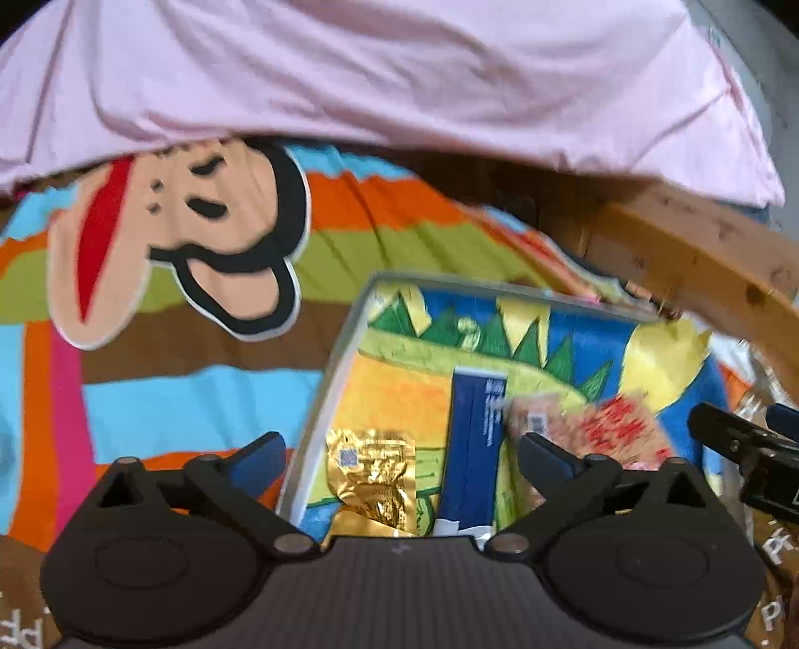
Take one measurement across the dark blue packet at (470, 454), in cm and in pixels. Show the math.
Real size: about 3.9 cm
Opposite edges: (446, 451), (500, 458)
Size in pixels = sqrt((500 - 446)^2 + (458 - 451)^2) = 54 px
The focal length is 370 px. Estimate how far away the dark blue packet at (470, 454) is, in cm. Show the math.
Depth = focal length * real size / size in pixels = 370 * 3.9 / 54 = 26.7 cm
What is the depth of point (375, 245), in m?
0.366
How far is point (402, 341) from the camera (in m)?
0.333
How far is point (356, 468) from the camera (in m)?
0.247
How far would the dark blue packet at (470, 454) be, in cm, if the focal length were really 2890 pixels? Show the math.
Depth = focal length * real size / size in pixels = 2890 * 3.9 / 54 = 208.7 cm
